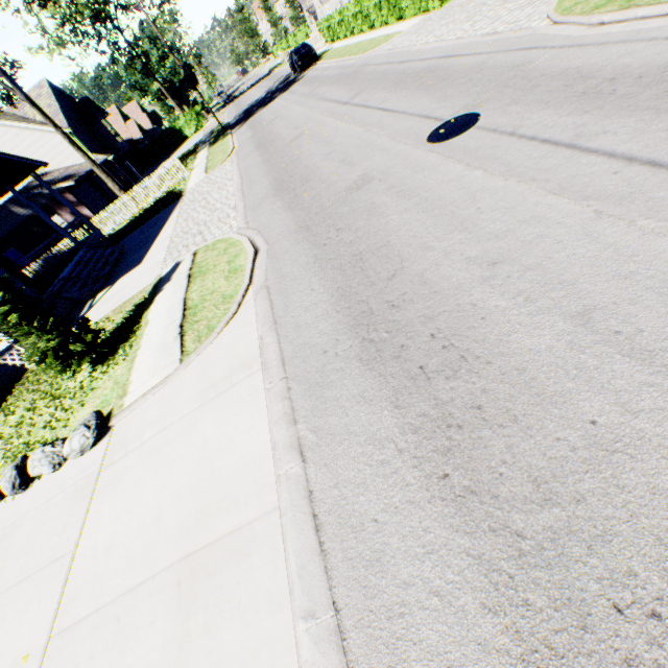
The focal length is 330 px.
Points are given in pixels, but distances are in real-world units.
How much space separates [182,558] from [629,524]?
3989mm

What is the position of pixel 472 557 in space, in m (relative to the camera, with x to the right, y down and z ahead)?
(1.01, 1.64, 2.44)

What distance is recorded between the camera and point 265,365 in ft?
16.6

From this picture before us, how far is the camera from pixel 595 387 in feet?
9.04

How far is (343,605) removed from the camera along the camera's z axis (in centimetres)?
264

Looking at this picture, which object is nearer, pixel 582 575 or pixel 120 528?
pixel 582 575

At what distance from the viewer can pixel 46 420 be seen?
7.84 m

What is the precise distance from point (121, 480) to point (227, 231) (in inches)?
300

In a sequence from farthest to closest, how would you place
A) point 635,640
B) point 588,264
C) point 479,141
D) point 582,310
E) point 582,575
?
point 479,141 > point 588,264 > point 582,310 > point 582,575 > point 635,640

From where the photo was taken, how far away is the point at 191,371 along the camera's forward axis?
6.00 meters

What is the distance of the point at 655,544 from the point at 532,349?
1.64m

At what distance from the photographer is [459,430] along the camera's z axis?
3064 millimetres

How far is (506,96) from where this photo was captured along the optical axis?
6.96 meters

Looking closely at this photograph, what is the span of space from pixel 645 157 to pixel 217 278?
778 centimetres

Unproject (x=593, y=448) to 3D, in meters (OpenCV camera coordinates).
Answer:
(1.95, 0.86, 2.51)

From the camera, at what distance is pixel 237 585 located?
313 centimetres

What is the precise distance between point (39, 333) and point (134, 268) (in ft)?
22.3

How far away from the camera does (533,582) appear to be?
2.21 m

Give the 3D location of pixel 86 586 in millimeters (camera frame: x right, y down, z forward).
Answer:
(-3012, 3063, 4059)

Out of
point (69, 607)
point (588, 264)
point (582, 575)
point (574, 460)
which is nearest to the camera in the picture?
point (582, 575)

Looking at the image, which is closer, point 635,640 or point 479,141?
point 635,640

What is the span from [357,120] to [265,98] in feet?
80.8

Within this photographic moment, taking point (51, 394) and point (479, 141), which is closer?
point (479, 141)
